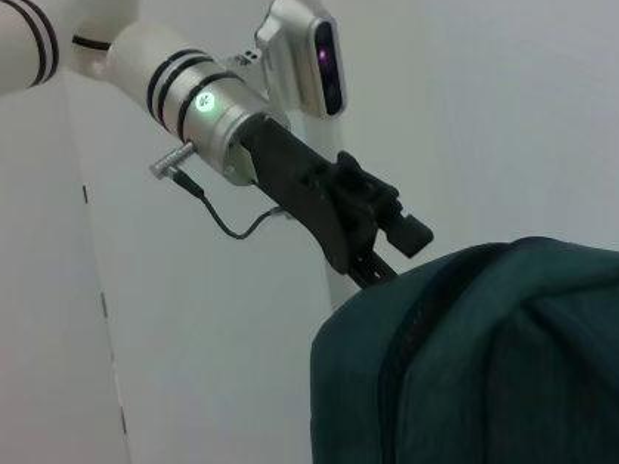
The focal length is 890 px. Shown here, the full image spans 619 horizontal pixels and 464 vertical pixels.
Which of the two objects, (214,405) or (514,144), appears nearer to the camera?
(514,144)

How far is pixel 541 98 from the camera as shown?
0.84 metres

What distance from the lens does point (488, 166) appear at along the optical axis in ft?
3.08

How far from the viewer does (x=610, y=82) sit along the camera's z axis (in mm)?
747

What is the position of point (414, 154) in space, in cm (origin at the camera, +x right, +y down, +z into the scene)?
(12.7, -9.4, 108.8)

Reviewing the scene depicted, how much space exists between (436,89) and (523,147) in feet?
0.57

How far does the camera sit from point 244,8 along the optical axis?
144.8 centimetres

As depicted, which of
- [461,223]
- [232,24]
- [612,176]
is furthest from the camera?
[232,24]

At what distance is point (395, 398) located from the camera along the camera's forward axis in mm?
390

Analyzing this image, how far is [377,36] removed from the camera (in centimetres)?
113.6

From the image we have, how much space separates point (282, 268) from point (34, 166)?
17.17 inches

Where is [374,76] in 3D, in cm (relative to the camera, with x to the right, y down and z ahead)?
(8.4, -20.1, 116.3)

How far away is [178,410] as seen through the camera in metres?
1.52

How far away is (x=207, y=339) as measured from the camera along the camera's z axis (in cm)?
150.8

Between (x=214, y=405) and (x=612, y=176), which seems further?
(x=214, y=405)

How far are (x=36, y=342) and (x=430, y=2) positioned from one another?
0.89m

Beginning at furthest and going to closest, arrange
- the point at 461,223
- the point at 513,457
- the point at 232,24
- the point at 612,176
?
1. the point at 232,24
2. the point at 461,223
3. the point at 612,176
4. the point at 513,457

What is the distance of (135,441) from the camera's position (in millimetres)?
1518

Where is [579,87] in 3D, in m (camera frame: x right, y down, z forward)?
(0.236, -0.126, 0.786)

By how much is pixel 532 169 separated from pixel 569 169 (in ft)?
0.18

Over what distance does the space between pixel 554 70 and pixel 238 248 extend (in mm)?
781

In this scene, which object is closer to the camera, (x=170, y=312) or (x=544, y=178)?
(x=544, y=178)

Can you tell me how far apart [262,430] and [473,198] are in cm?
71.7
